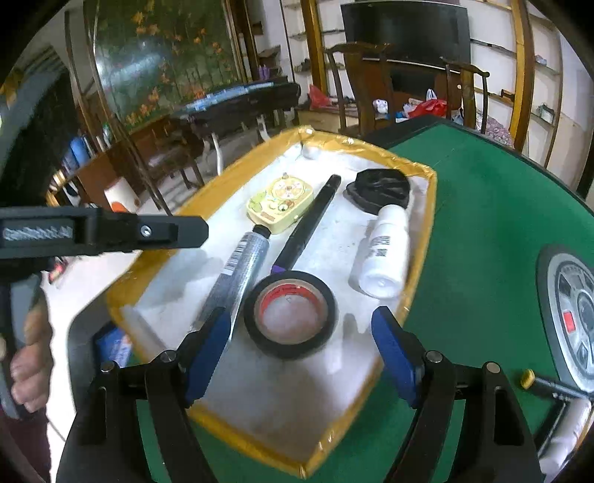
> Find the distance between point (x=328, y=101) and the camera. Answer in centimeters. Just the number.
193.9
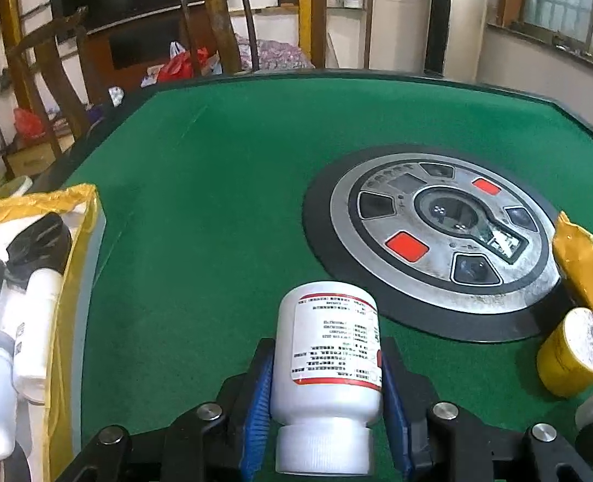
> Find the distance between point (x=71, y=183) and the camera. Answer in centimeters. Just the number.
29.7
